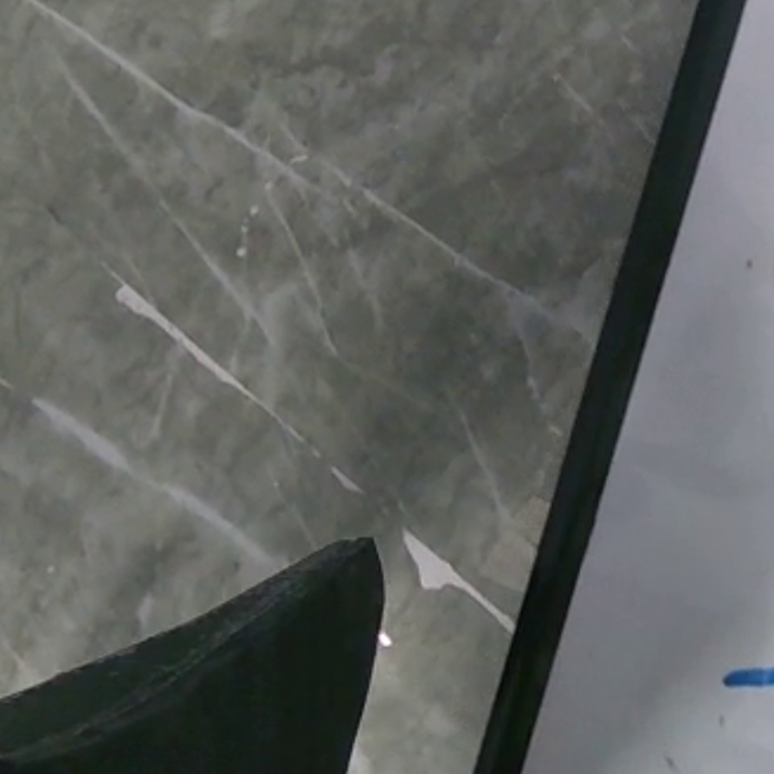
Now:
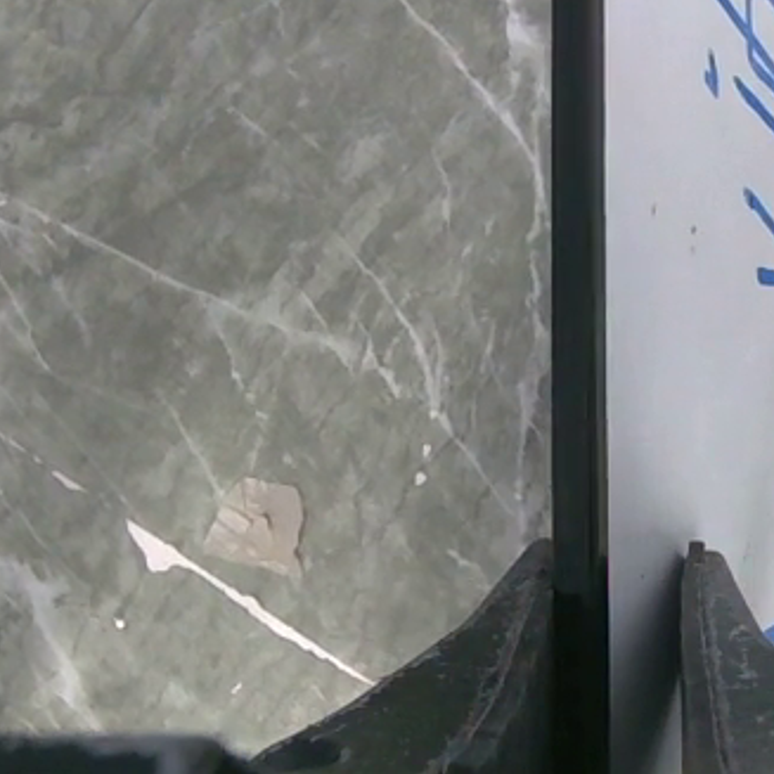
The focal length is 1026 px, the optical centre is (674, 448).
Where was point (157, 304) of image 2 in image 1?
[456, 292]
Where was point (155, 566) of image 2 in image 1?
[428, 583]
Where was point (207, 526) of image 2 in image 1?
[486, 546]
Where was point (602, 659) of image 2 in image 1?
moved
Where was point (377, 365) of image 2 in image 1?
hidden
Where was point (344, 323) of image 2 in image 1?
hidden
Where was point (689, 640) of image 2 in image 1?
on the gripper
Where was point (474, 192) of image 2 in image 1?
out of view
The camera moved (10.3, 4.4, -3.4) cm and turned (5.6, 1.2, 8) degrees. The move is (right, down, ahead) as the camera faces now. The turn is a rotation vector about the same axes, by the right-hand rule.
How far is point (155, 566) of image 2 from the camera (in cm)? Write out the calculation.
Match in image 1: (428, 583)
Lens distortion: small
Corrected for the turn = (428, 583) rotated by (-5.6, -1.2, -8) degrees = (429, 723)
Parallax in x = 429 - 155 = 274 px
Pixels from centre = 429 - 674 = -245 px
Depth = (focal length * move right - pixels from centre * move ahead) / parallax = (1026 * 10.3 - (-245) * (-3.4)) / 274 = (10567.8 - 833) / 274 = 9734.8 / 274 = 35.5 cm
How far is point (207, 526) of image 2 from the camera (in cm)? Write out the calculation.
Match in image 1: (486, 546)
Lens distortion: small
Corrected for the turn = (486, 546) rotated by (-5.6, -1.2, -8) degrees = (484, 676)
Parallax in x = 484 - 207 = 277 px
Pixels from centre = 484 - 674 = -190 px
Depth = (focal length * move right - pixels from centre * move ahead) / parallax = (1026 * 10.3 - (-190) * (-3.4)) / 277 = (10567.8 - 646) / 277 = 9921.8 / 277 = 35.8 cm
